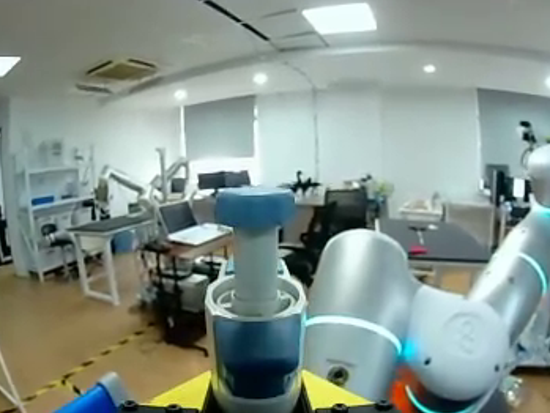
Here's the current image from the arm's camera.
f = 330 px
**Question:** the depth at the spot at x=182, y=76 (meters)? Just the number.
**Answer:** 4.24

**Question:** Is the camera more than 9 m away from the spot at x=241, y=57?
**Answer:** No

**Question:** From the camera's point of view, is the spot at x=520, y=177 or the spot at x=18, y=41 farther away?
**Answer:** spot at x=520, y=177

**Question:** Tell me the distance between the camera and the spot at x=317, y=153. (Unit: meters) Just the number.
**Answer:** 5.38

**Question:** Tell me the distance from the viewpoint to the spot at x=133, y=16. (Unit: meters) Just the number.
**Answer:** 2.37

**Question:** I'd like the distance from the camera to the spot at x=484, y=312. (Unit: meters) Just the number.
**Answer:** 0.25

